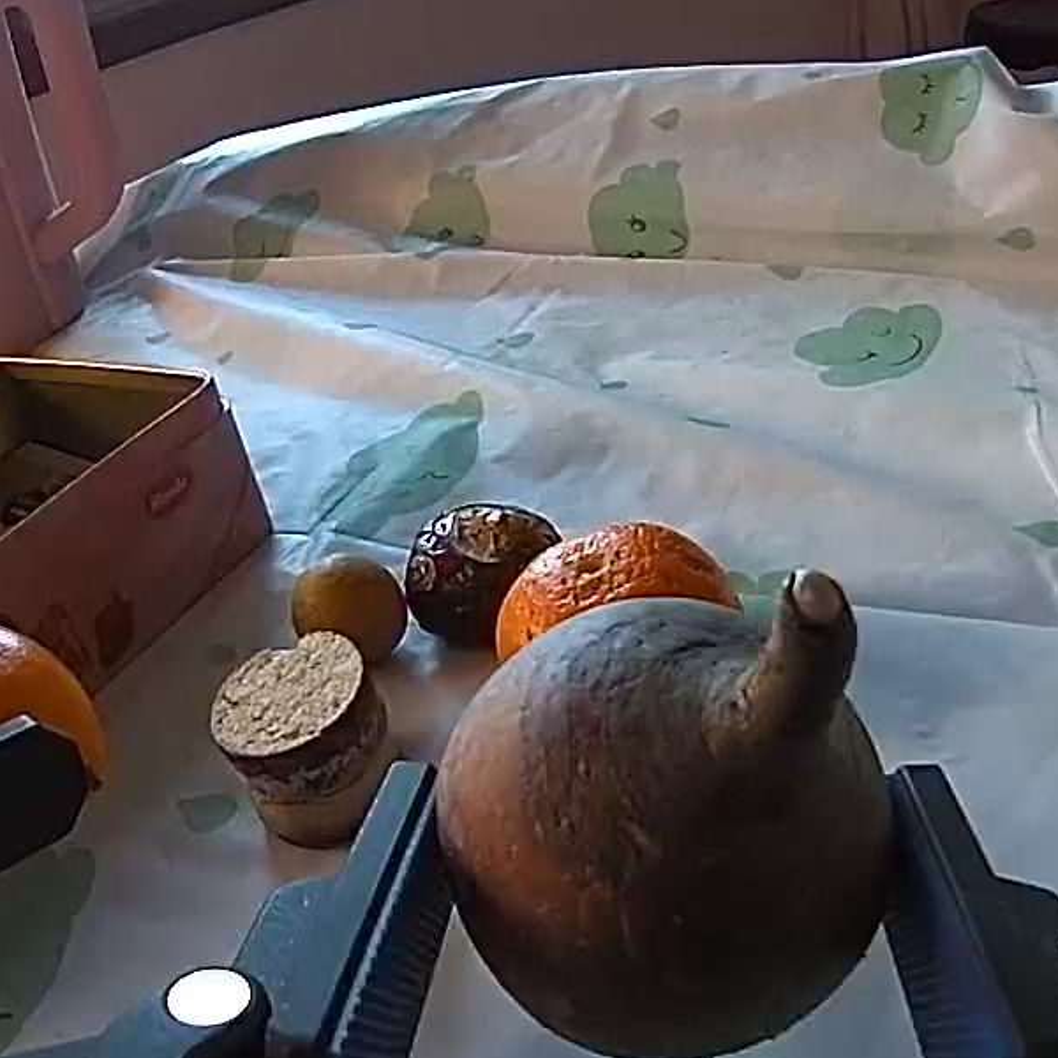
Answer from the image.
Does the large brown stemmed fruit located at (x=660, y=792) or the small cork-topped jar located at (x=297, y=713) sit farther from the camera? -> The small cork-topped jar, by depth.
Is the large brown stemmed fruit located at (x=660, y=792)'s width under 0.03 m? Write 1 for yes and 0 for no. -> 0
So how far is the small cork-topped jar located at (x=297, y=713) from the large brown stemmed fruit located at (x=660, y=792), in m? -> About 0.113 m.
